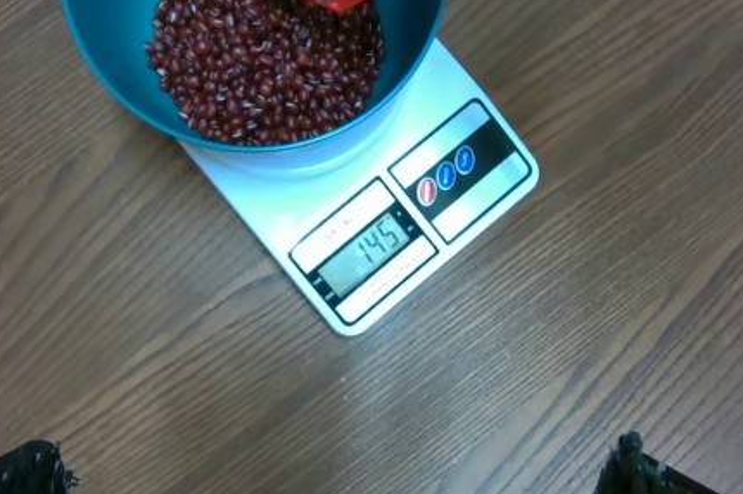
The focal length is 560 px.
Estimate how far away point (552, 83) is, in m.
0.345
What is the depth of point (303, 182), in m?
0.310
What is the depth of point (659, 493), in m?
0.080
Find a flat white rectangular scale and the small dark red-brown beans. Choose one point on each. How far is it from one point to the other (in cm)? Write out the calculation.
Flat white rectangular scale: pixel (246, 197), depth ≈ 30.9 cm
Small dark red-brown beans: pixel (253, 68), depth ≈ 27.5 cm
Offset in the image plane ≈ 6.0 cm
Depth offset = 30.9 - 27.5 = 3.4 cm
Total distance = √(offset in the image plane² + depth offset²) = √(6.0² + 3.4²) = 6.9 cm
